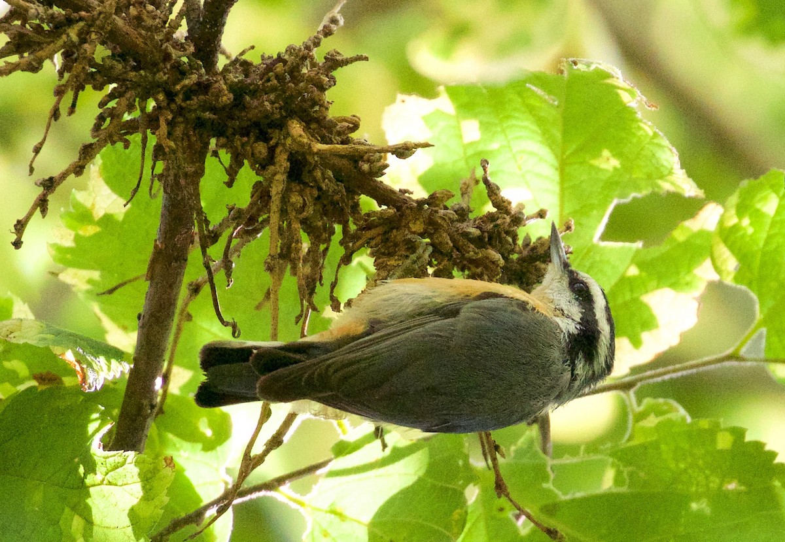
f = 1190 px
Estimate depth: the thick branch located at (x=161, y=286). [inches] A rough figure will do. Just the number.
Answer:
10
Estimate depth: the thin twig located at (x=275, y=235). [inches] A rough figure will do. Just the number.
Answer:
9
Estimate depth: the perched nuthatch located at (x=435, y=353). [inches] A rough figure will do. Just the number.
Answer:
11
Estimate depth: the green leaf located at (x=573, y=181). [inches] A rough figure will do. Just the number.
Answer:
12
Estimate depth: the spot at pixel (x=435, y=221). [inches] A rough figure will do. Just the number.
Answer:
10
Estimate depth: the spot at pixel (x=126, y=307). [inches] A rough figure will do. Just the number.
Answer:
11
